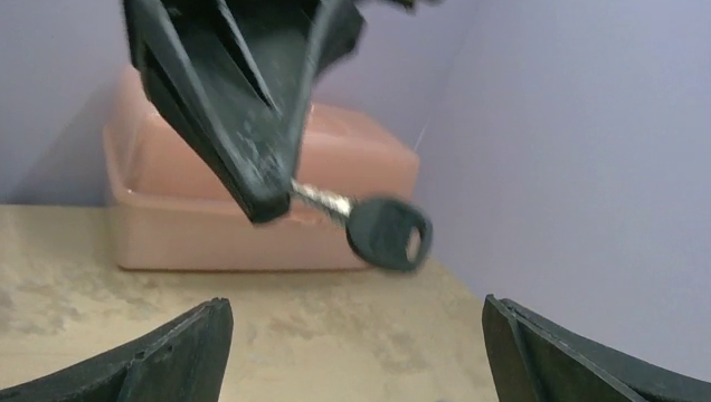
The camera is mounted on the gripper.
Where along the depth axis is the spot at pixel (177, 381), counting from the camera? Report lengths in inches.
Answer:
The depth is 3.8 in.
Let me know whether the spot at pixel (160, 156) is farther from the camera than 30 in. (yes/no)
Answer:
no
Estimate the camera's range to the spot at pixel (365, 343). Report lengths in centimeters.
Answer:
Maybe 64.6 cm.
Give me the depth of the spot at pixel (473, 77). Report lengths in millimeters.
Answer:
Its depth is about 912 mm.
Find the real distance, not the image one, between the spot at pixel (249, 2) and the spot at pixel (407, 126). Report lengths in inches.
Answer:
I'd say 32.3 in.
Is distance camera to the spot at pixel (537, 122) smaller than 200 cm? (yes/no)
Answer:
yes
